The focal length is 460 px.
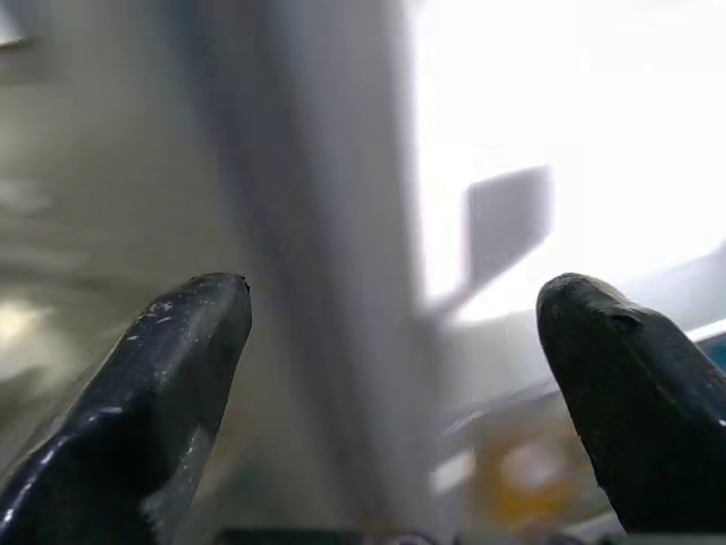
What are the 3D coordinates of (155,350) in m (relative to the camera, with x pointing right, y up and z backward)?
(-0.029, -0.011, -0.064)

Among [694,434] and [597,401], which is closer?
[694,434]

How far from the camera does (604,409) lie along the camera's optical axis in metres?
0.078

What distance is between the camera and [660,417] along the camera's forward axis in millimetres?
63

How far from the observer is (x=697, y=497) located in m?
0.058

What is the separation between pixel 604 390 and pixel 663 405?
0.050ft

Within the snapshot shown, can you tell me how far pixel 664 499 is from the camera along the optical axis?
0.209 feet

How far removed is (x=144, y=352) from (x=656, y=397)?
0.233 ft

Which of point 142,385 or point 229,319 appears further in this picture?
point 229,319

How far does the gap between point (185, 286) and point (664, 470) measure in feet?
0.264

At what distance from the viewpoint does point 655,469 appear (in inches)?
2.56

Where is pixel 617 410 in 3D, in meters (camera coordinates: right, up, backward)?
(0.040, -0.022, -0.073)

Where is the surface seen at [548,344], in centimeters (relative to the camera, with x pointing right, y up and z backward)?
(3.8, -1.6, -9.8)

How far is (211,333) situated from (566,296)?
66 millimetres

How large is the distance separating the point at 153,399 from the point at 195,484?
0.078ft

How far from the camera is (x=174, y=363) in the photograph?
6.4 centimetres

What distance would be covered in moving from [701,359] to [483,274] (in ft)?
0.684

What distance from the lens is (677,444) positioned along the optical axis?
0.060 metres

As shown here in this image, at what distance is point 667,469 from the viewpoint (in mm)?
62

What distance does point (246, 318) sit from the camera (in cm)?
9.9
